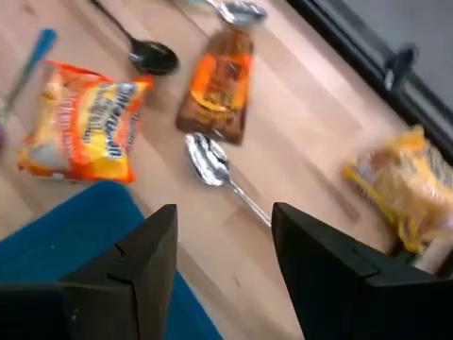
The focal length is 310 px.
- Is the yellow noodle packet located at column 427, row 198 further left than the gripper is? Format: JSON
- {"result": false}
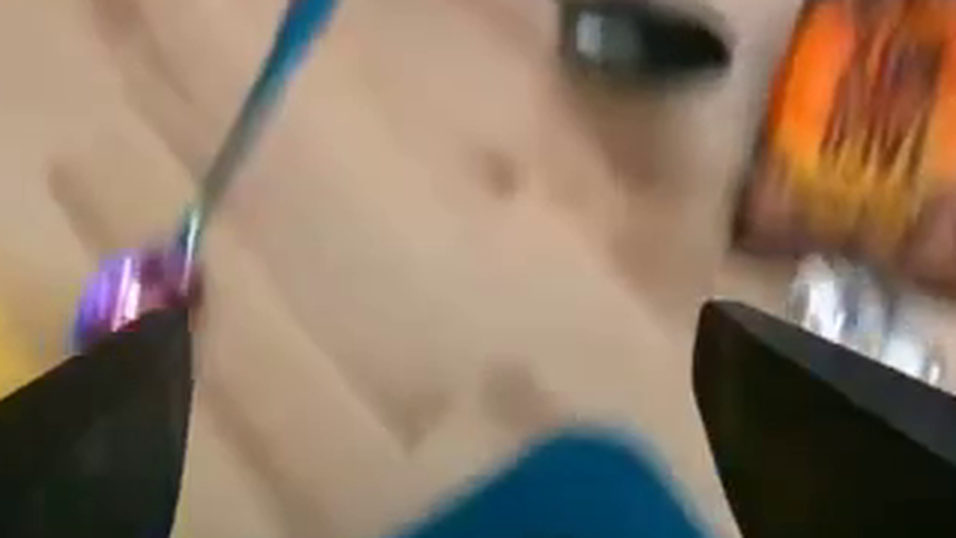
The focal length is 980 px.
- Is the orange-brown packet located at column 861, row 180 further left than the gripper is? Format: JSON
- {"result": false}
